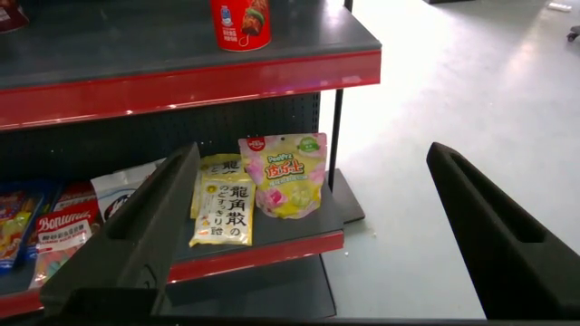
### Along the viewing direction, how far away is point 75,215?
Around 0.641m.

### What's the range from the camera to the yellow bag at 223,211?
0.671m.

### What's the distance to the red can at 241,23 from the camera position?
Maybe 0.319m.

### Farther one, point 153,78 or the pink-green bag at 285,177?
Looks like the pink-green bag at 285,177.

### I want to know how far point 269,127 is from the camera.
Somewhere near 0.796m.

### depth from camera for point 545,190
Its depth is about 1.539m.

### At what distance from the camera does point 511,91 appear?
Maybe 2.133m.

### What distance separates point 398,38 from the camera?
I'd say 2.621m.

